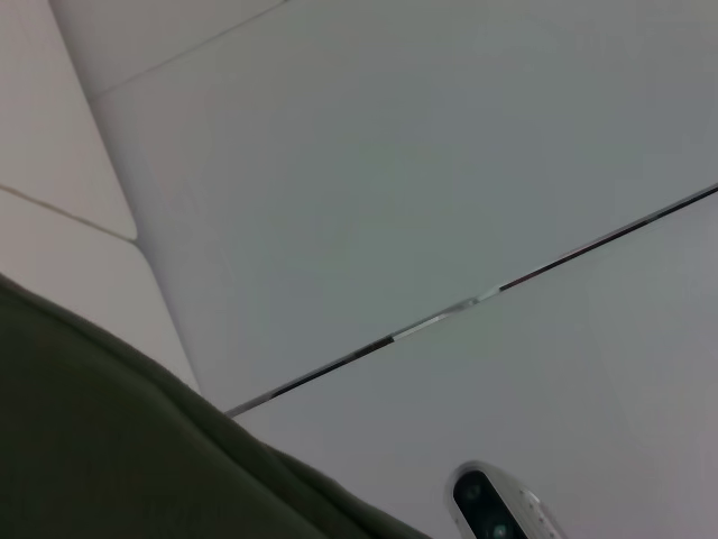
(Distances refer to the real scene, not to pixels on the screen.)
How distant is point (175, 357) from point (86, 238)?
13.6cm

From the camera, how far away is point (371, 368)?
0.621 m

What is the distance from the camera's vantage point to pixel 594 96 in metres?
0.617

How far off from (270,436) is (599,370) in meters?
0.297

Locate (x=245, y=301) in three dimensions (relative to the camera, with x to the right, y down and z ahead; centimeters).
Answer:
(-10.1, 2.7, 64.7)

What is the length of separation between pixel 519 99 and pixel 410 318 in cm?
22.4

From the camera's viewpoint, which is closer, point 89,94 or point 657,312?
point 657,312

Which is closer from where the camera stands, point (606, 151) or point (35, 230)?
point (35, 230)

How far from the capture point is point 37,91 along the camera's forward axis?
604 millimetres

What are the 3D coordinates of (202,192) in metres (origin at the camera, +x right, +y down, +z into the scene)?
(-0.145, -0.079, 0.668)

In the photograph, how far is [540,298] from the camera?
60.5cm

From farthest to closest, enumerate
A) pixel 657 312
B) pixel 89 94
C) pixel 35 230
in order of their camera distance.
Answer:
pixel 89 94 > pixel 657 312 > pixel 35 230

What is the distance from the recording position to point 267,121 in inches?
26.24

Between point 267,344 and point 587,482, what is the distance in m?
0.304

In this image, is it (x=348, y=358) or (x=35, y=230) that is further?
(x=348, y=358)

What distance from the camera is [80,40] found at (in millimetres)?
710

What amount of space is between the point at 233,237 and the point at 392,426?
0.760 feet

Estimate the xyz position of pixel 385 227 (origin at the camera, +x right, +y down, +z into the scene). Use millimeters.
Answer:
(32, -43, 635)

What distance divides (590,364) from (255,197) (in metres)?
0.342

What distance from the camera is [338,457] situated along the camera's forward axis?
0.617 m

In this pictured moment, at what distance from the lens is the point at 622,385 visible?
587 mm

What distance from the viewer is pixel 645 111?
0.608 meters

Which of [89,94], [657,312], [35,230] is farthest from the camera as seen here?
[89,94]
